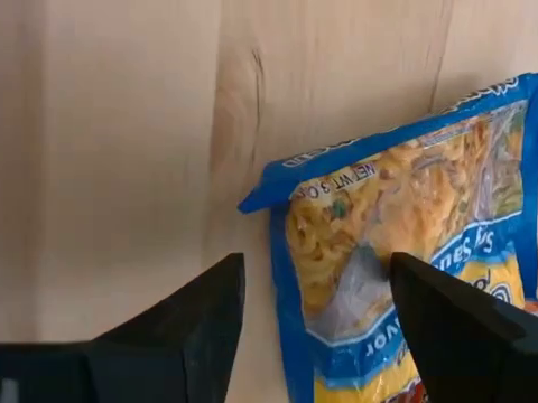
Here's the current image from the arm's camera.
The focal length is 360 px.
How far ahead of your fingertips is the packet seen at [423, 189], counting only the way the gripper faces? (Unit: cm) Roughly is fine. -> around 1 cm
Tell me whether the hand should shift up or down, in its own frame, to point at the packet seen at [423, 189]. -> up
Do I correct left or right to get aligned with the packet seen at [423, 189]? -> right
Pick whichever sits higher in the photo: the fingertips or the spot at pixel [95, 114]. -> the spot at pixel [95, 114]
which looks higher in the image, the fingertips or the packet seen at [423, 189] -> the packet seen at [423, 189]
